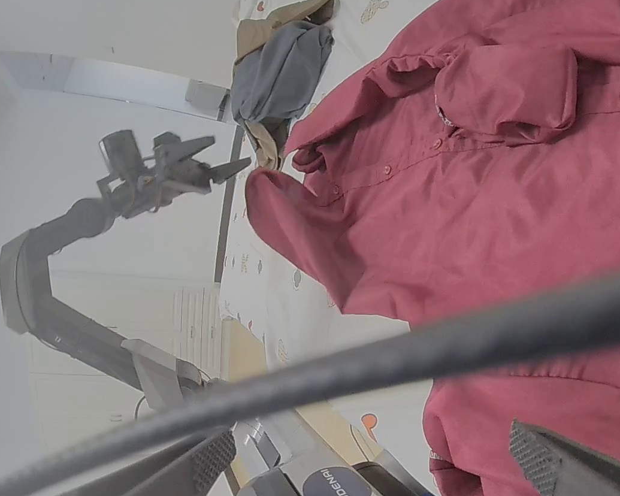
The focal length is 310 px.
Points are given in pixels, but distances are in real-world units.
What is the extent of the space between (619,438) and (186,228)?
3.593 meters

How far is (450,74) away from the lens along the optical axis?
0.703 feet

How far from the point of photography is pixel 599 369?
0.119 m

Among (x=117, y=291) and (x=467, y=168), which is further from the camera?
(x=117, y=291)

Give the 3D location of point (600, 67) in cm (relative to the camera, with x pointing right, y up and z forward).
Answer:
(20.4, 14.3, 15.1)

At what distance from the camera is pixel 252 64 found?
707mm

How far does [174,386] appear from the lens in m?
0.472

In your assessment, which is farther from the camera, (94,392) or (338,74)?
(94,392)

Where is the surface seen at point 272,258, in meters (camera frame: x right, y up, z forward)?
(-0.088, -0.024, 0.741)

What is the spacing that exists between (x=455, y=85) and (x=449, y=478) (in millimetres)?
302

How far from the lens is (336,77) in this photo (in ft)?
1.906

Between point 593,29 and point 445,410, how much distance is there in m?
0.298

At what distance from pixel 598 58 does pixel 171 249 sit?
3514 mm

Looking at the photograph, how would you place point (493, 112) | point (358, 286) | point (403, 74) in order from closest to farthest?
point (493, 112)
point (403, 74)
point (358, 286)

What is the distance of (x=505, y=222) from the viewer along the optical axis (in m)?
0.210

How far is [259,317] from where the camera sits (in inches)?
31.76

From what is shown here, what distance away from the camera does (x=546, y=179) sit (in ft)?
0.610

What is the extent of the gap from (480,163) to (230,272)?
1038 mm

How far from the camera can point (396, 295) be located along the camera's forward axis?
1.048 ft

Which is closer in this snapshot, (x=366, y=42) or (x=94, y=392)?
(x=366, y=42)

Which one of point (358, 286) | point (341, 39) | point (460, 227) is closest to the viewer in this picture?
point (460, 227)

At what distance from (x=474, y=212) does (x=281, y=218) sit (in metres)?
0.276

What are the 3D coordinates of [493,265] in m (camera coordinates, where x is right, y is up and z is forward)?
(0.138, -0.011, 0.209)
